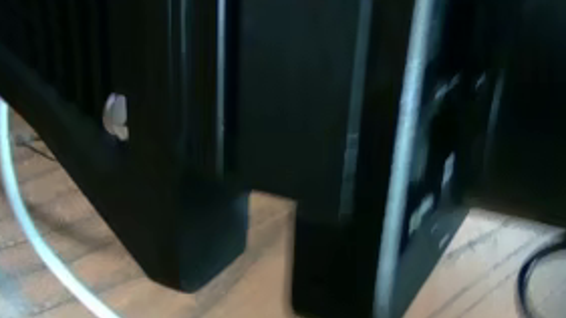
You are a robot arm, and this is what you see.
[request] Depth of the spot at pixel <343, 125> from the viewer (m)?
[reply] 0.068 metres.
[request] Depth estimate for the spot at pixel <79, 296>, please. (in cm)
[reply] 17.2 centimetres.
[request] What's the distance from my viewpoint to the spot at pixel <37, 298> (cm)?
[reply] 16.6 centimetres.
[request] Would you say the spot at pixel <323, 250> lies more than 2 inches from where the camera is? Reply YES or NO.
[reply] YES.
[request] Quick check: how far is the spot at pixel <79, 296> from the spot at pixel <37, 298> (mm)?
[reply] 11 millimetres.
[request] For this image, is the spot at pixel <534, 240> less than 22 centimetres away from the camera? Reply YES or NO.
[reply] NO.
